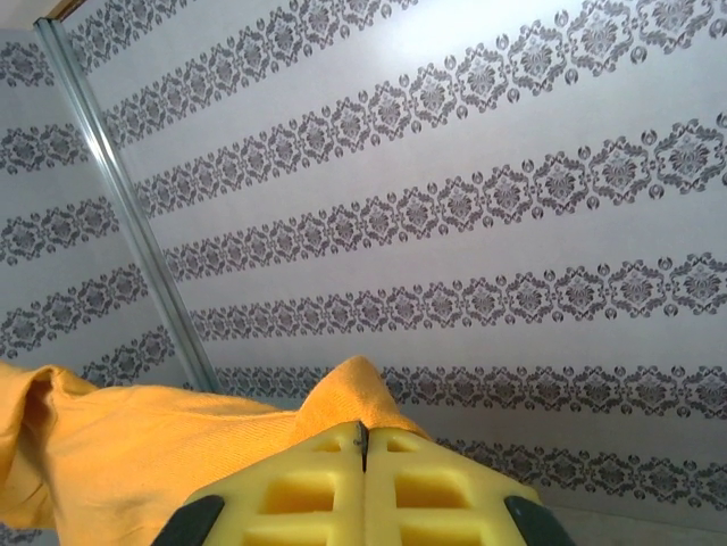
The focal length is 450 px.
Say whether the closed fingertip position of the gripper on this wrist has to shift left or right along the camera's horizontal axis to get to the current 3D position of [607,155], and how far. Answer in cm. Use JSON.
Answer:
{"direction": "right", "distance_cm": 25.4}

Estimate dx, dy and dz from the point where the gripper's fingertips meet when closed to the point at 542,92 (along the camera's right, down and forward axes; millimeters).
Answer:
(189, -232, 379)

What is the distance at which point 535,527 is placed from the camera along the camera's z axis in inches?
2.21

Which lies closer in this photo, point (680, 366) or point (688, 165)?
point (688, 165)

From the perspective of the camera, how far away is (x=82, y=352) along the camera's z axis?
0.779 m

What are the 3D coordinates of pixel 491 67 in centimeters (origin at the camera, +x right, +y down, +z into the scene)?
(14.0, -23.0, 48.7)

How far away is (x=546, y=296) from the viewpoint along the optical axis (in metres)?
0.553

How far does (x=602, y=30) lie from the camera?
0.427 metres

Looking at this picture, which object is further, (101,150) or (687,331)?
(101,150)

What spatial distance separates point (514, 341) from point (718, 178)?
0.287 metres

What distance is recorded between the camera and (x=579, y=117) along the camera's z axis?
46.4 cm

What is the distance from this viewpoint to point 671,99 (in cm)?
42.1

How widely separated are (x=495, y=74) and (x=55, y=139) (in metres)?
0.745

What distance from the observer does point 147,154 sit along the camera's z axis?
801 millimetres

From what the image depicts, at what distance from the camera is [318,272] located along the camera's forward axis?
71.7 cm

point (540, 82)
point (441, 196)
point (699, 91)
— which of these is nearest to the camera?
point (699, 91)

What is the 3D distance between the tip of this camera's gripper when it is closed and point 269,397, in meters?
0.856

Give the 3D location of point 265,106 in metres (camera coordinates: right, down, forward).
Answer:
(-0.143, -0.249, 0.646)

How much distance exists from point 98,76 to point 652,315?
0.936 meters

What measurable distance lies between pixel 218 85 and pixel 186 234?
0.288 m

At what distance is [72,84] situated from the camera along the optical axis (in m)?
0.789

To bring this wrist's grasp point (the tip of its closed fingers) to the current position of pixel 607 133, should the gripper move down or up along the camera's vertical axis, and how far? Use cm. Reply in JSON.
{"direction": "up", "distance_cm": 18.4}

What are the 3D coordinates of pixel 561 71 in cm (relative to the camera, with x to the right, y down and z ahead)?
(20.4, -21.3, 45.6)

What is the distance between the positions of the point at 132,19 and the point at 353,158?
0.440 metres

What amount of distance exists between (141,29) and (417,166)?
50.6cm

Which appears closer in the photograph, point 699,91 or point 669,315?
point 699,91

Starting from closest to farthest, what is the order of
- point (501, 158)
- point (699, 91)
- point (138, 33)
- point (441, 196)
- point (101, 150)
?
point (699, 91) < point (501, 158) < point (441, 196) < point (138, 33) < point (101, 150)
